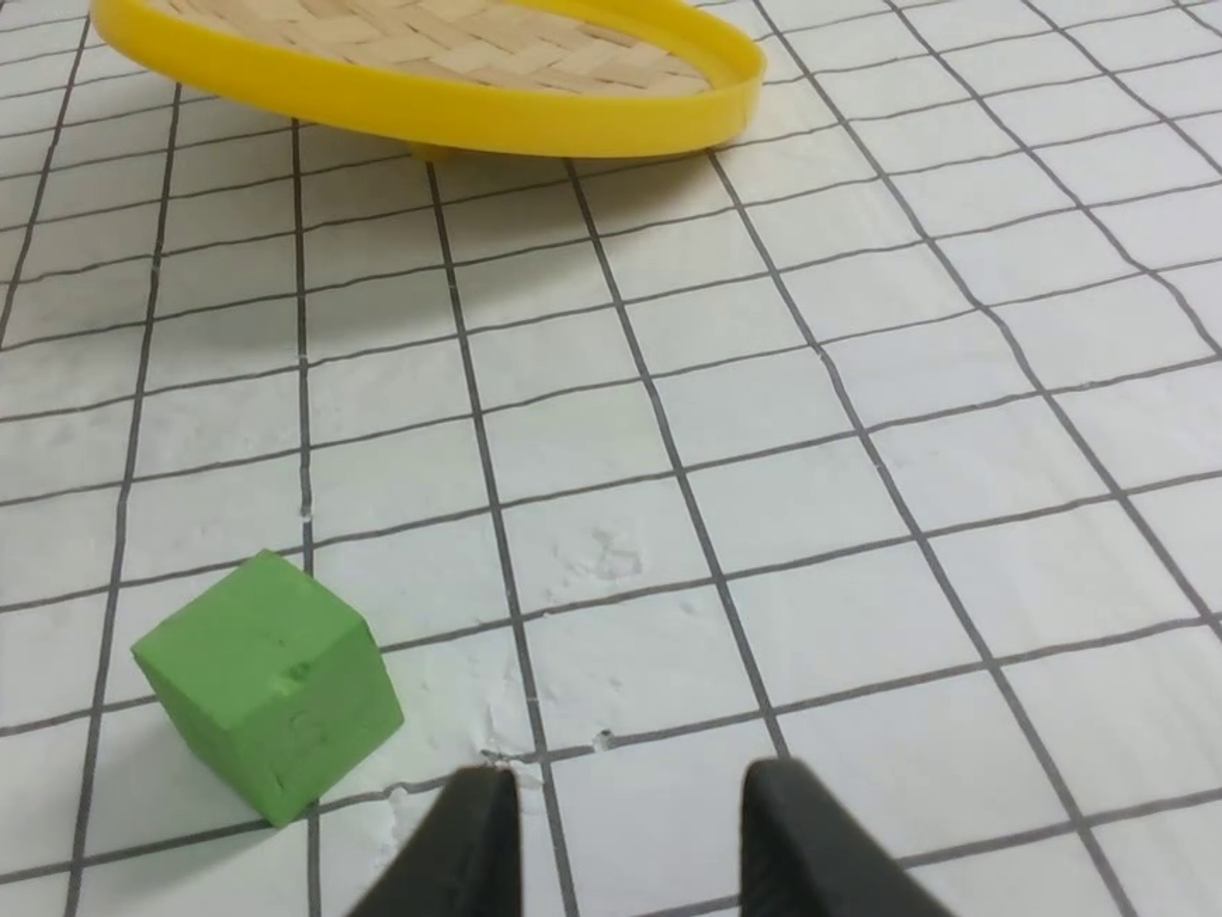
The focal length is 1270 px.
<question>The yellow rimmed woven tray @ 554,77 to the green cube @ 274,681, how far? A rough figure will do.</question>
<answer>30 cm</answer>
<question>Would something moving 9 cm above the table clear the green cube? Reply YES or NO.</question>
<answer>YES</answer>
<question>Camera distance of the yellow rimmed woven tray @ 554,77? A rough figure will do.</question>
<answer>47 cm</answer>
